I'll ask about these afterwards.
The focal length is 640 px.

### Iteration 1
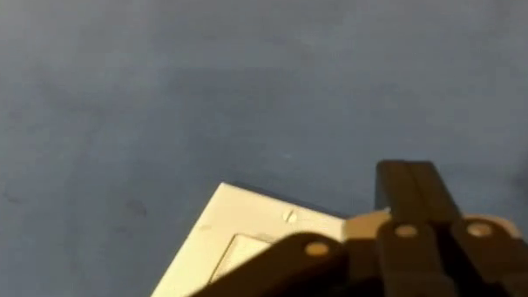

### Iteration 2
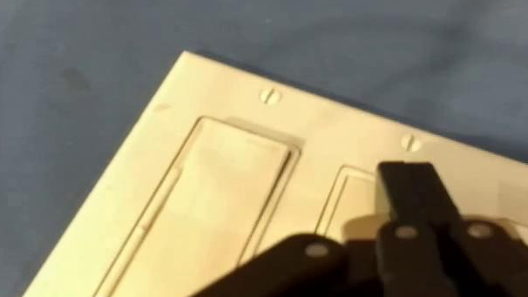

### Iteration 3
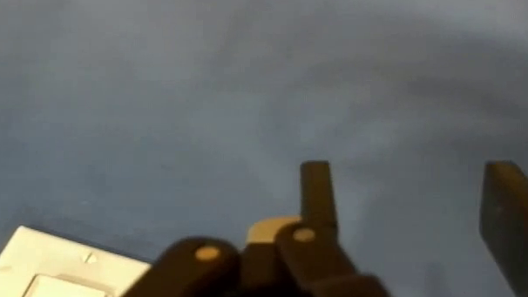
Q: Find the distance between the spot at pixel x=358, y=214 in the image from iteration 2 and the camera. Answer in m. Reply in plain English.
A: 0.187 m or so.
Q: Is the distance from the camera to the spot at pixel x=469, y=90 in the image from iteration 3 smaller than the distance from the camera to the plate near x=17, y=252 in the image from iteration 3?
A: no
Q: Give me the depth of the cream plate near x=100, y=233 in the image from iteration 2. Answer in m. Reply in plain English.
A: 0.188 m.
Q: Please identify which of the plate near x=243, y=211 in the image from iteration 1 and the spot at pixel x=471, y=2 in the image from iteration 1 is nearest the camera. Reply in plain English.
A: Looks like the plate near x=243, y=211 in the image from iteration 1.
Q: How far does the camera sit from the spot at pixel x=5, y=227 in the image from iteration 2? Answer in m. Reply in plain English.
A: The spot at pixel x=5, y=227 in the image from iteration 2 sits about 0.195 m away.
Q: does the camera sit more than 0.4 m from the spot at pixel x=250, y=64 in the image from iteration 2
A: no
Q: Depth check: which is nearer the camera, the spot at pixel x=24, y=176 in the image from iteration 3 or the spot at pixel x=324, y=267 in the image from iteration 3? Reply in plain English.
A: The spot at pixel x=324, y=267 in the image from iteration 3, it seems.
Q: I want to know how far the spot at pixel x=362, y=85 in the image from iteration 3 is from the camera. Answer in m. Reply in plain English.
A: 0.475 m, roughly.
